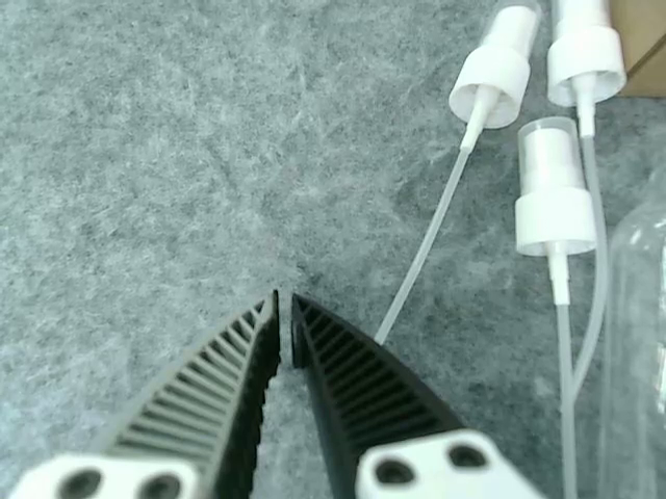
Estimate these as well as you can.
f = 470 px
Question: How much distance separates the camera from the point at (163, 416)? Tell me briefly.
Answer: Maybe 8.7 cm.

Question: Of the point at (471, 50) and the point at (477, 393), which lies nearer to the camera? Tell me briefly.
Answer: The point at (477, 393).

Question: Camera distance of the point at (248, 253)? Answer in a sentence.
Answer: The depth is 15.1 cm.

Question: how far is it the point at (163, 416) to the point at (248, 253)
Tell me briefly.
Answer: roughly 7.1 cm

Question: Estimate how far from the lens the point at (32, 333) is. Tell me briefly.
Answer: Roughly 15.1 cm from the viewpoint.

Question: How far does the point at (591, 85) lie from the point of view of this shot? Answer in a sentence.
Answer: It's about 13.9 cm away.

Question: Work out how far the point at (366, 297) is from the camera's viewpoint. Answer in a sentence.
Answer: The camera is 14.6 cm from the point at (366, 297).

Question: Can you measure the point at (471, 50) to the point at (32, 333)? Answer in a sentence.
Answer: The distance is about 17.3 cm.

